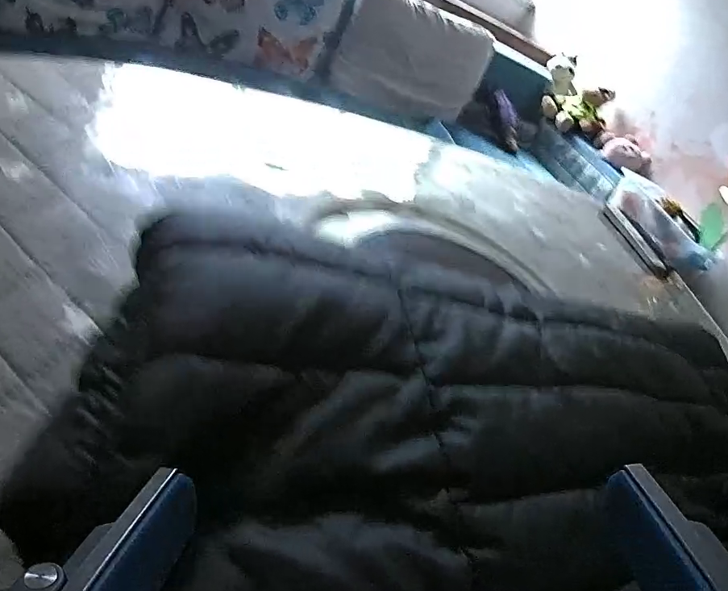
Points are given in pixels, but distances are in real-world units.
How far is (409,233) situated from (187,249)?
31.6 centimetres

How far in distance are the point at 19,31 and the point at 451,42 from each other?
5.548ft

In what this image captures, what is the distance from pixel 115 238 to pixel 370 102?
5.718 ft

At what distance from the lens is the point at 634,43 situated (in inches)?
81.50

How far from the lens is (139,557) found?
80mm

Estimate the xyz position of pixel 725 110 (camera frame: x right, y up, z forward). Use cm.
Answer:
(153.3, 83.1, 160.8)

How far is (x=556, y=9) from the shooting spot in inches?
101.32

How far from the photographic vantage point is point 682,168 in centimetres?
181.9

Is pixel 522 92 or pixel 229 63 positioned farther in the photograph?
pixel 522 92

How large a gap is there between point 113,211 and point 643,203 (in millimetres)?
1839

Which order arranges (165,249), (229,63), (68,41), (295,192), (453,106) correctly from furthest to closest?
(453,106)
(229,63)
(68,41)
(295,192)
(165,249)

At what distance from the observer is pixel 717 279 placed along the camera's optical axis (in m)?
1.620

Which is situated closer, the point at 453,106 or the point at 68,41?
the point at 68,41

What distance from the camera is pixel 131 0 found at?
1411 millimetres

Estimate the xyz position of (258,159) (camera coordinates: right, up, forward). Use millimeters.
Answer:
(-101, 130, 455)

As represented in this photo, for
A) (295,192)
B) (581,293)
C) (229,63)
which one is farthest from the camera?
(229,63)

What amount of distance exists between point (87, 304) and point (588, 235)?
68.7cm

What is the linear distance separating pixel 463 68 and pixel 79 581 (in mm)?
2191

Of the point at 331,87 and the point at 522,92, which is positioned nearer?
the point at 331,87

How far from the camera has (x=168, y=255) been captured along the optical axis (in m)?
0.170

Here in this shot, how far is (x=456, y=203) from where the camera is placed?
56.4cm

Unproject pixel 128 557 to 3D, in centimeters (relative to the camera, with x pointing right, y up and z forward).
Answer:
(-4.4, -4.7, 7.5)

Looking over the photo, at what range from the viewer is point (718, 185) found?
1.645 m
